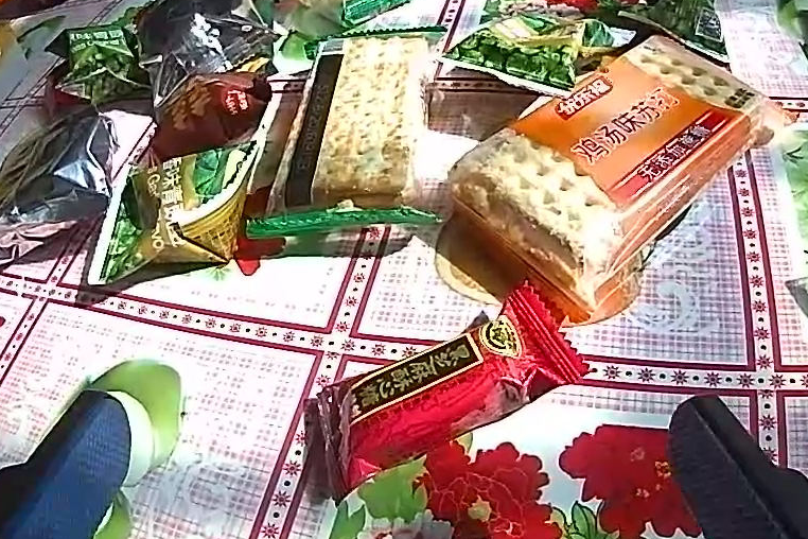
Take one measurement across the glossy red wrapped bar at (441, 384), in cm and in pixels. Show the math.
Actual size ≈ 7.7 cm
Endpoints: (307, 451), (561, 326)
Apparent size = √((561 - 307)² + (451 - 326)²) = 283 px
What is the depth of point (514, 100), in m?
0.254
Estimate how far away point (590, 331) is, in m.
0.179
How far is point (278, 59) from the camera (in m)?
0.308
